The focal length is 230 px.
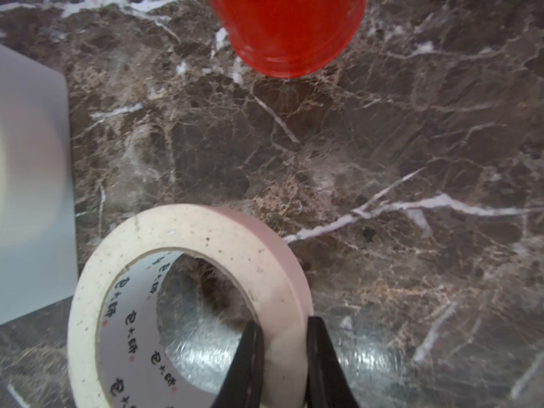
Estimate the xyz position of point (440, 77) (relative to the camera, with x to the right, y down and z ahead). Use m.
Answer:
(0.100, -0.070, 0.133)

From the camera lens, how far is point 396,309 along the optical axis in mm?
141

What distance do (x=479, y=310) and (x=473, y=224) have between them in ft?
0.157

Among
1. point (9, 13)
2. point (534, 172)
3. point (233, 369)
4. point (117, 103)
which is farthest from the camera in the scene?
point (9, 13)

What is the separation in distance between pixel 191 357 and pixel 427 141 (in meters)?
0.211

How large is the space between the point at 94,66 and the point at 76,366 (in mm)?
194

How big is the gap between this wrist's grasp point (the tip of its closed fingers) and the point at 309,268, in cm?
6.2

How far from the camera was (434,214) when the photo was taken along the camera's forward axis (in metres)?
0.136

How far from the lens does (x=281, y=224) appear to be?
0.154m

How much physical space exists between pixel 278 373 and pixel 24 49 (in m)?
0.299

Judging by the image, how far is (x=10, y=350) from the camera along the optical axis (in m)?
0.209

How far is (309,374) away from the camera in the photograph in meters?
0.074

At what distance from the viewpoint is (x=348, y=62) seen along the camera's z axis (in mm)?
143

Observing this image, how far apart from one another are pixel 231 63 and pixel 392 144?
0.389ft

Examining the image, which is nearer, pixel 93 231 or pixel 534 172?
pixel 534 172

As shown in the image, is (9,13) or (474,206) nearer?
(474,206)

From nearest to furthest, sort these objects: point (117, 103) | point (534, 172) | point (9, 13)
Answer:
point (534, 172)
point (117, 103)
point (9, 13)

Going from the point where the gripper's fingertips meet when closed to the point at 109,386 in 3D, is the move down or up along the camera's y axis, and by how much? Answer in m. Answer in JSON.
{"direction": "down", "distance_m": 0.025}

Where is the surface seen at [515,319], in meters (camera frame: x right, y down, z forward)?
(0.140, 0.062, 0.128)

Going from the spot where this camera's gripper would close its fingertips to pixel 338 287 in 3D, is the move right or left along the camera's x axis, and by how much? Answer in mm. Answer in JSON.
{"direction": "right", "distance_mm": 41}

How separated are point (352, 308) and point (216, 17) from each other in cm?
20.6

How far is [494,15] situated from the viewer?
0.127m

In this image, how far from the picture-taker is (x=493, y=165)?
129 mm

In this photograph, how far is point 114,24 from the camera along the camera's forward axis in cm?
17.8

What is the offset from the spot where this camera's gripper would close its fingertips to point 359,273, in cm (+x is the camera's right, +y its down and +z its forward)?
(5.4, -0.9, 5.0)

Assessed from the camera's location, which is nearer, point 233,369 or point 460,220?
point 233,369

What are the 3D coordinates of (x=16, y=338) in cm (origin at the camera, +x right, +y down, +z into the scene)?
(-22.8, 11.2, 20.7)
